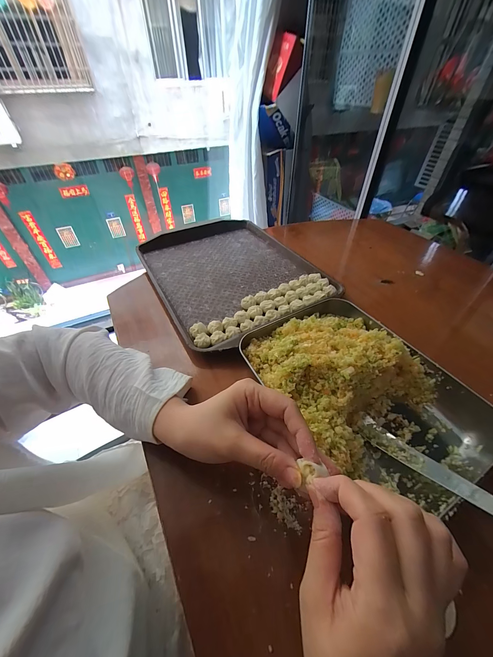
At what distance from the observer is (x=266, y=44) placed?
103.2cm

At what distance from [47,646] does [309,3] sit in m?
1.70

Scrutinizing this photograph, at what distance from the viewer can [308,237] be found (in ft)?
2.21

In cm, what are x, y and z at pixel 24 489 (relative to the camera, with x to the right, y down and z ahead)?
(-21.8, 15.8, 24.9)

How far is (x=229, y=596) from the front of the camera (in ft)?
0.67

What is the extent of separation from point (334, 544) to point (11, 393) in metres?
0.33

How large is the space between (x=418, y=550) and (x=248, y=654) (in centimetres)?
15.3

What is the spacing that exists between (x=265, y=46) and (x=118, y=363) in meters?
1.42

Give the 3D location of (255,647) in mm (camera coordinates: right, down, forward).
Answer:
(7, 231, 184)

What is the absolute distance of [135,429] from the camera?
263mm

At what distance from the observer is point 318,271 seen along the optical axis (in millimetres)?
500

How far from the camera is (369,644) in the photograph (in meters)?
0.12

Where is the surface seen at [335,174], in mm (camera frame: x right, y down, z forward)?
(352, -614, 1010)

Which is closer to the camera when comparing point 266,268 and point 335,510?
point 335,510

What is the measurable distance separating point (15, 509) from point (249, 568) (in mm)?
222

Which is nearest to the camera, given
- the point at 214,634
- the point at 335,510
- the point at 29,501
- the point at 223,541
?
the point at 335,510

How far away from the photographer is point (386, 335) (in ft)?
1.01

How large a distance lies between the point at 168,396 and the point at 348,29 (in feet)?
4.52

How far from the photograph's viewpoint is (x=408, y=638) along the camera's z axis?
115 mm

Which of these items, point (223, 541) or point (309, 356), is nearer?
point (223, 541)

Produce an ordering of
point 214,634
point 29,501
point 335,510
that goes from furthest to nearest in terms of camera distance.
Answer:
point 29,501
point 214,634
point 335,510

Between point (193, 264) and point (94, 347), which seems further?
point (193, 264)

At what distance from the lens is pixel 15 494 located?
24.0 cm
